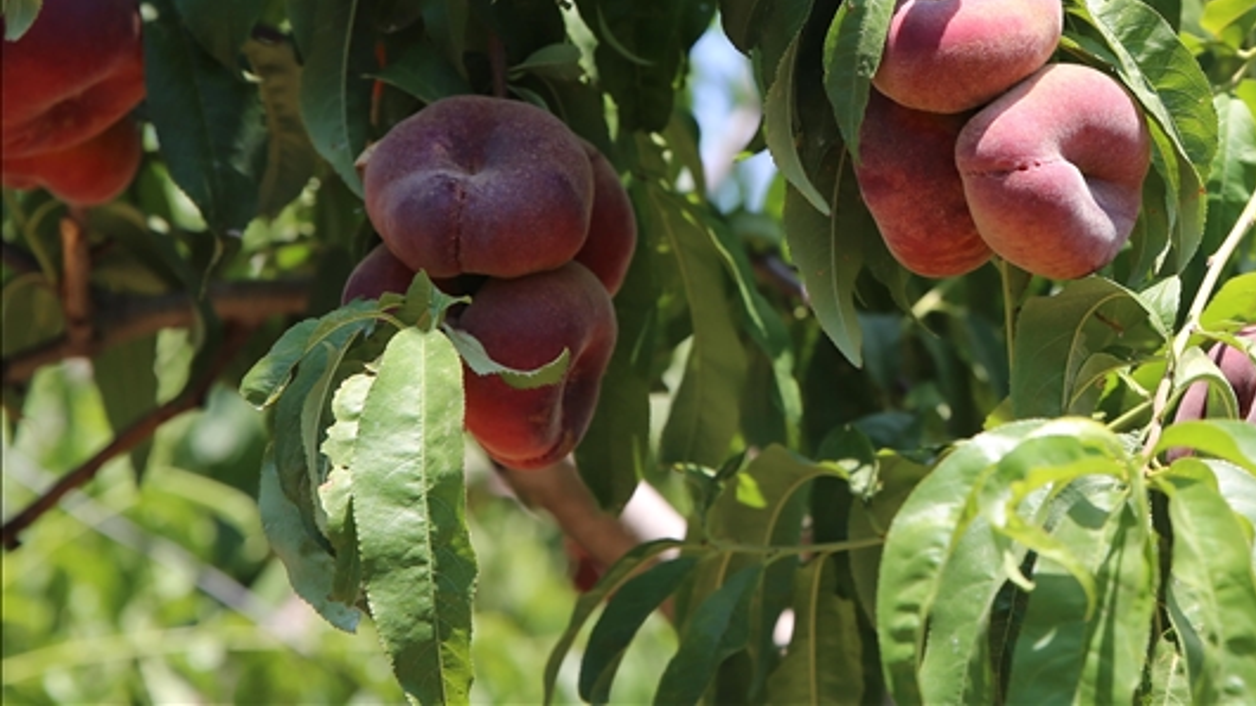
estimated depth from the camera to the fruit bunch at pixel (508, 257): 36.3 inches
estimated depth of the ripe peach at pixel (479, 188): 36.1 inches
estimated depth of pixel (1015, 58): 33.3 inches
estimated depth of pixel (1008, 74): 33.4 inches
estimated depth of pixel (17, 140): 43.6 inches
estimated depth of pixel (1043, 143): 33.0 inches
